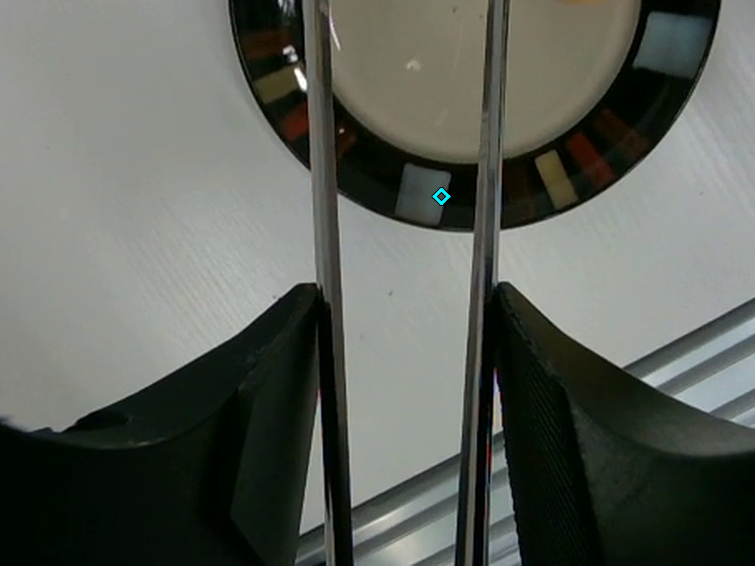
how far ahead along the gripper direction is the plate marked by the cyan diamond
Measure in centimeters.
13.3
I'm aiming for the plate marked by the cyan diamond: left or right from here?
right
